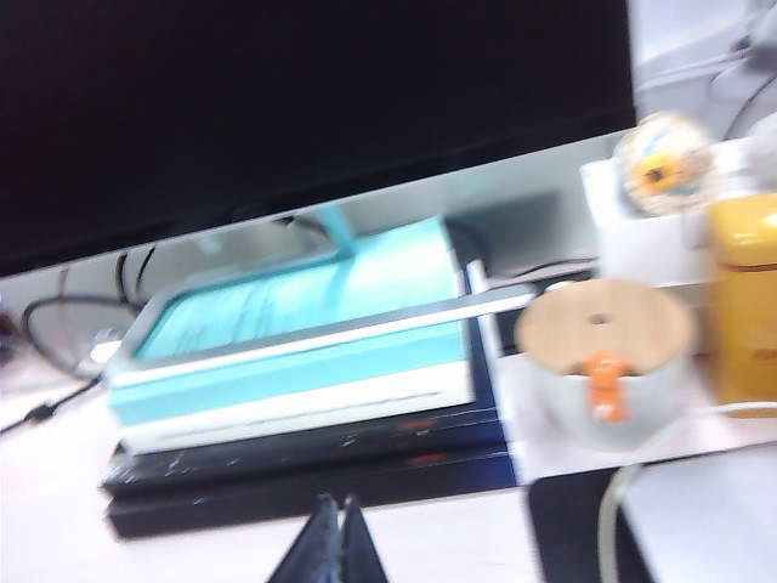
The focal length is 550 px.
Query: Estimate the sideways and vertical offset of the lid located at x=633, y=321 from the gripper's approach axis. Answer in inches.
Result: 6.2 in to the right / 4.8 in down
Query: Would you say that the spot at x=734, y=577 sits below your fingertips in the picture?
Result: yes
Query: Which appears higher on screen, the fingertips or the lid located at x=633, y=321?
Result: the lid located at x=633, y=321
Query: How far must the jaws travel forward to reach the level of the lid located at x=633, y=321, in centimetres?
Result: 23.4 cm
